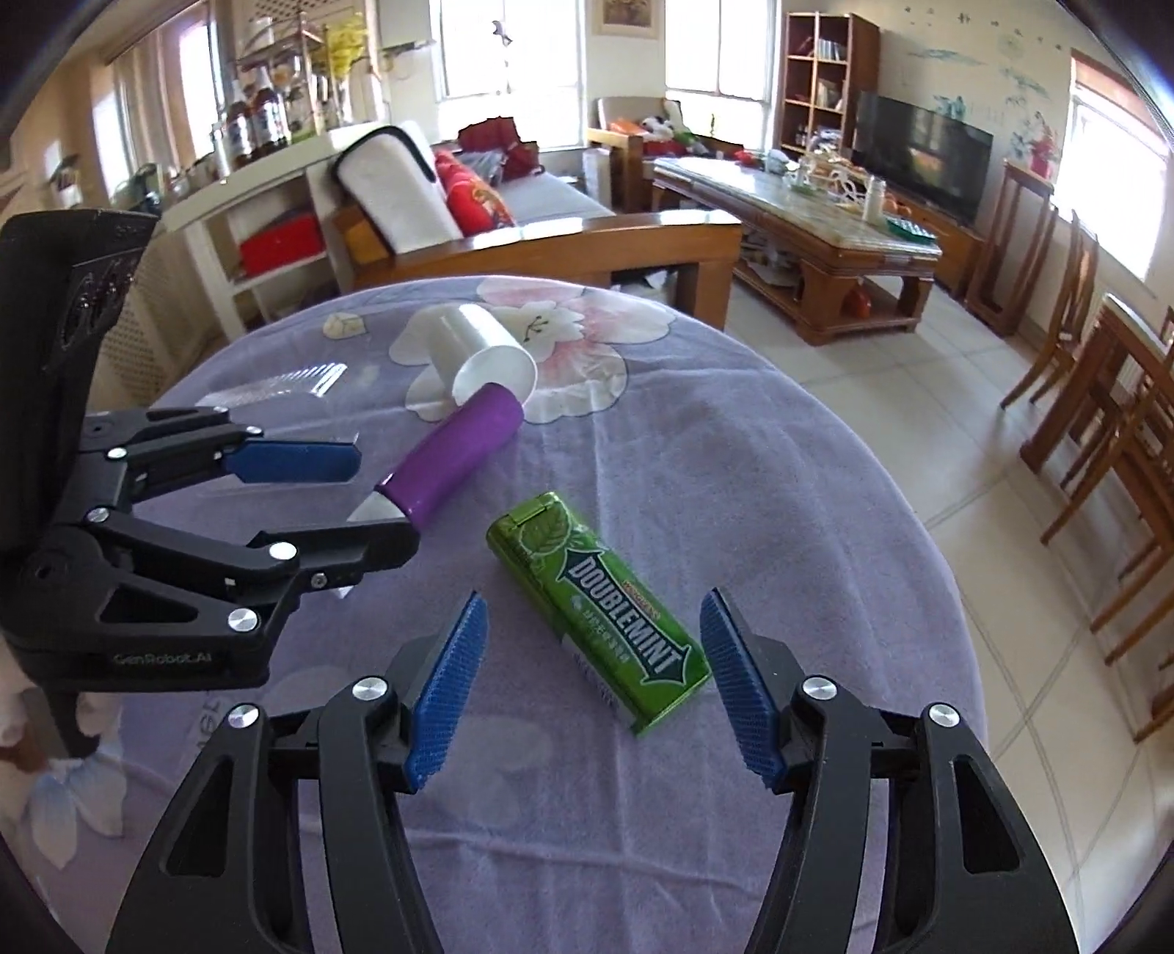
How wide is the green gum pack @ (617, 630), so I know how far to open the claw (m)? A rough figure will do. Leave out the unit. 0.03
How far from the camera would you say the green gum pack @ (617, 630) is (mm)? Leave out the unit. 120
